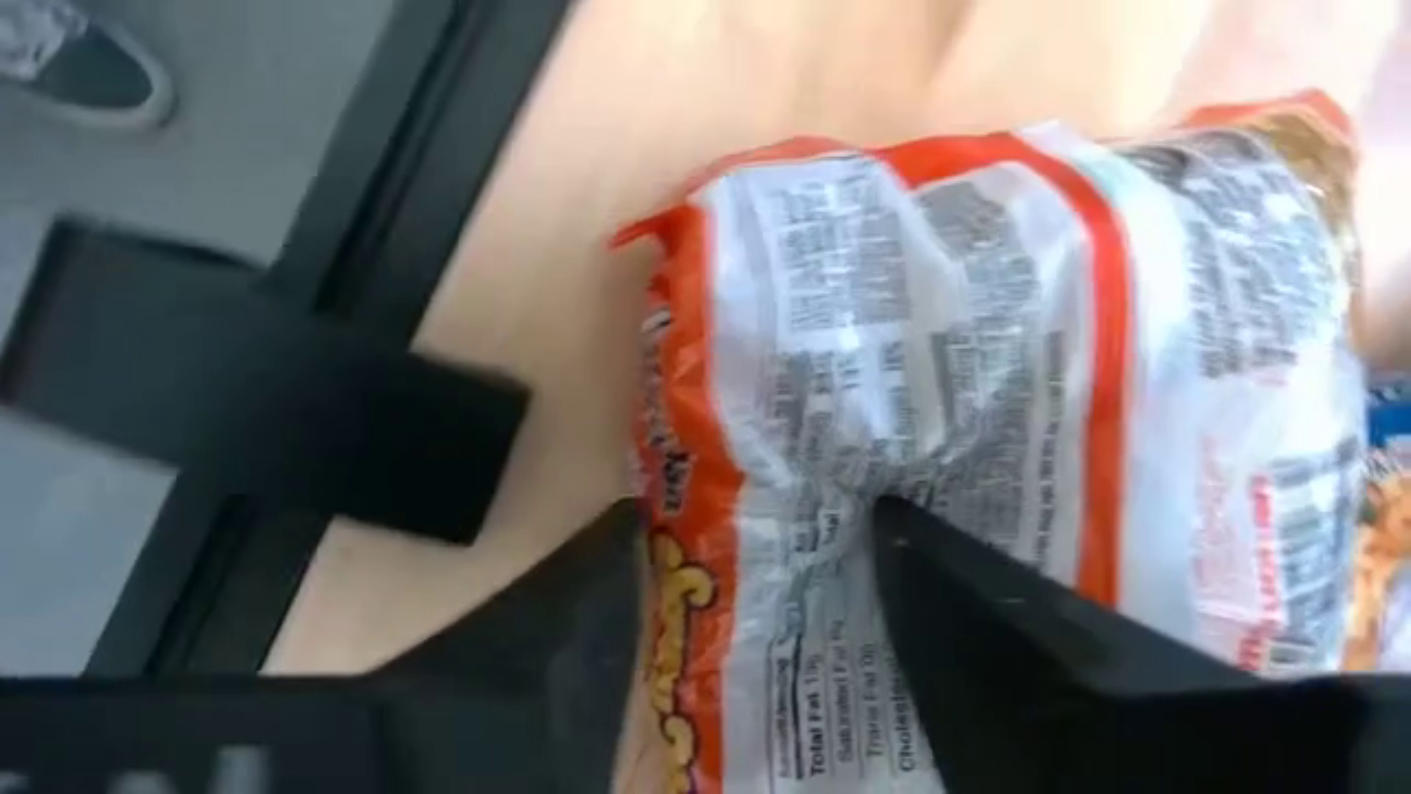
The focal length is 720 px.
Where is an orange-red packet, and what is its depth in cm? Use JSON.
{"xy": [968, 378], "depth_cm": 8.5}
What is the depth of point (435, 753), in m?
0.04
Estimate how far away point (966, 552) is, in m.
0.09
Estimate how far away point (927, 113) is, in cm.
11.4
